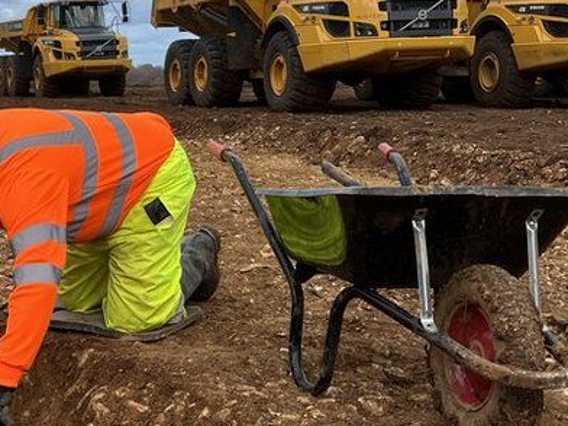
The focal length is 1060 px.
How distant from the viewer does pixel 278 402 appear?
3876 millimetres

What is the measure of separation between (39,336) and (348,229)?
1099 millimetres

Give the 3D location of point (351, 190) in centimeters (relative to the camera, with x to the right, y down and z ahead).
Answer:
(21, -7, 344)

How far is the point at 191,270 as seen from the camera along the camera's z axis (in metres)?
5.28

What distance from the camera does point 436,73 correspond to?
55.2ft

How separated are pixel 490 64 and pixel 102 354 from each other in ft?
44.1

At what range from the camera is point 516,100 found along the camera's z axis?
16.7 metres

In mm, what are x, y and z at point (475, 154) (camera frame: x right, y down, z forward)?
(1864, -587, 10838)

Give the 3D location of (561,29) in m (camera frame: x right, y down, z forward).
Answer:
(3.72, -2.50, 15.02)

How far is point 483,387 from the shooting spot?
3.58 meters

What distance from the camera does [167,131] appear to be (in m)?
4.82

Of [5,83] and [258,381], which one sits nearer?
[258,381]

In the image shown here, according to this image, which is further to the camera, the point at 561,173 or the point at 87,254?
the point at 561,173

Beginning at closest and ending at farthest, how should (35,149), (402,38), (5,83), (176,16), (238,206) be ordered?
(35,149)
(238,206)
(402,38)
(176,16)
(5,83)

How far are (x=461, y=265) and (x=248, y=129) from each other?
1105 cm

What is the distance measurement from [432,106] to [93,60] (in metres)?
9.50

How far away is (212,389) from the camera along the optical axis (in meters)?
4.02

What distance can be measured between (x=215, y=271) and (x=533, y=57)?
10.9 m

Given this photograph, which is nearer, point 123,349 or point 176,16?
point 123,349

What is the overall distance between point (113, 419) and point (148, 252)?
0.91 meters

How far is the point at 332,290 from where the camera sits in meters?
5.90

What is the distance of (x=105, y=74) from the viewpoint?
2471cm

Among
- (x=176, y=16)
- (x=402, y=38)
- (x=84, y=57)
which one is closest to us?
(x=402, y=38)
